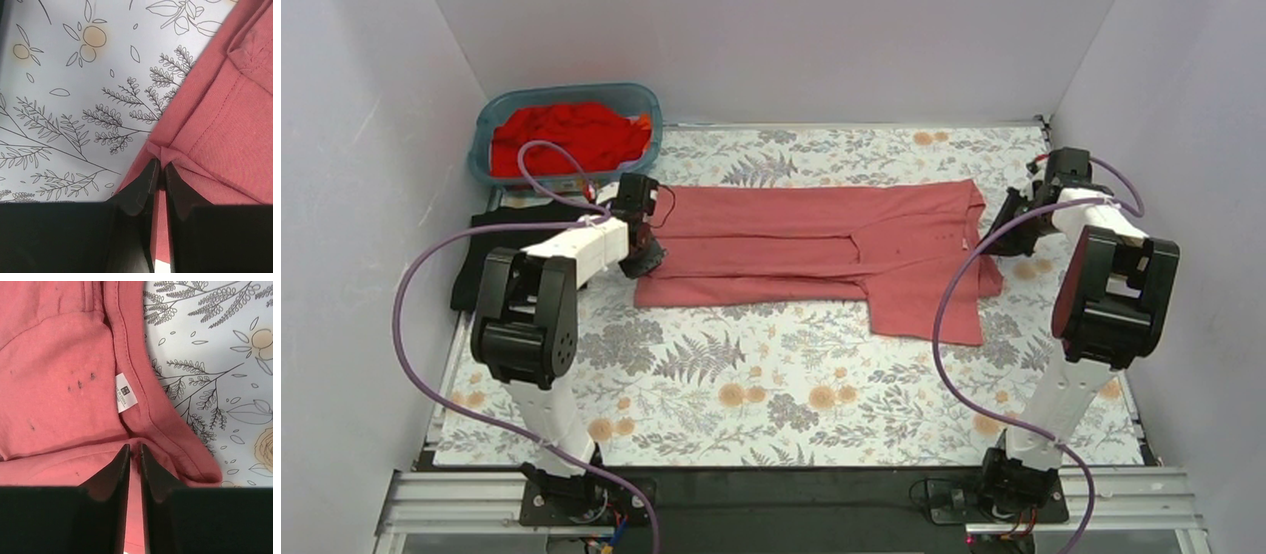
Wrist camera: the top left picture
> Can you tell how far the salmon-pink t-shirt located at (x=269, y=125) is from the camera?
It's roughly 15.1 cm from the lens.
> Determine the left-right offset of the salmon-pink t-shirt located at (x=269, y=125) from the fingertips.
7.4 cm right.
